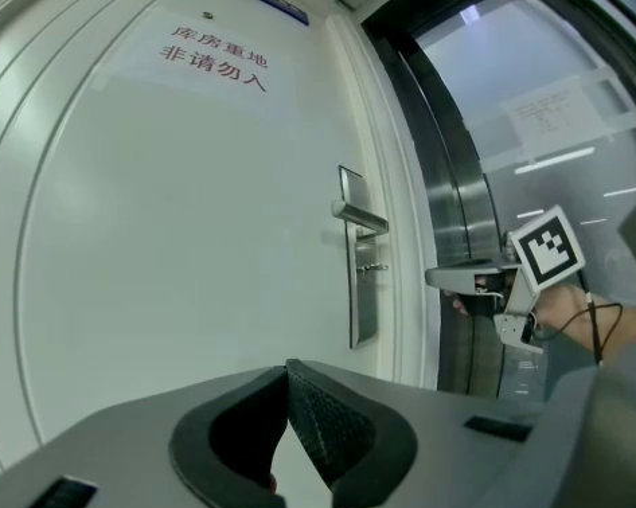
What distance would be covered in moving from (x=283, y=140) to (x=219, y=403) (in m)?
0.34

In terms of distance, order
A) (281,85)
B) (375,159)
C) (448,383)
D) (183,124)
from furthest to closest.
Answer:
(448,383)
(375,159)
(281,85)
(183,124)

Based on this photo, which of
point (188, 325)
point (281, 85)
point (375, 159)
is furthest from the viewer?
point (375, 159)

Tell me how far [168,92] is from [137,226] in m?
0.19

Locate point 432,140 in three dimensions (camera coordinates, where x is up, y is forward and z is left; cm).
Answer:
(39.3, 63.2, -40.4)

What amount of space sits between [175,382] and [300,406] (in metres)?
0.15

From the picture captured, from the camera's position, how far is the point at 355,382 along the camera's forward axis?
0.272 ft

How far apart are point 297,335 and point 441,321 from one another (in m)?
0.51

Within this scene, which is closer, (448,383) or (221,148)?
(221,148)

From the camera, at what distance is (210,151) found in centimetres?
21.5

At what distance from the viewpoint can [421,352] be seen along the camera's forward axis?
0.39 meters

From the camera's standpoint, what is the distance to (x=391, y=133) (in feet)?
1.58

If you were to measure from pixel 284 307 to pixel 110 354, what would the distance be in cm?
19.8

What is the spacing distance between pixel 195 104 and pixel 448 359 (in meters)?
0.81

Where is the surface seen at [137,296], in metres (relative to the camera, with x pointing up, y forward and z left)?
(-0.038, 0.141, 0.165)

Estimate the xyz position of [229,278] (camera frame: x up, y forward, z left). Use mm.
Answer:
(-27, 208, 97)

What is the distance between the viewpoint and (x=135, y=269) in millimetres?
143

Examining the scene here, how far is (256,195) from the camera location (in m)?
0.25

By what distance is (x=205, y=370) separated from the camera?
16.9 cm

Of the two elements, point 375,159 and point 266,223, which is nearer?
point 266,223

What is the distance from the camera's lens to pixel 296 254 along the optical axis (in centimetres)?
27.8

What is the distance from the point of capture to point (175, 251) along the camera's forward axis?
17.3 cm

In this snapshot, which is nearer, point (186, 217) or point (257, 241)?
point (186, 217)
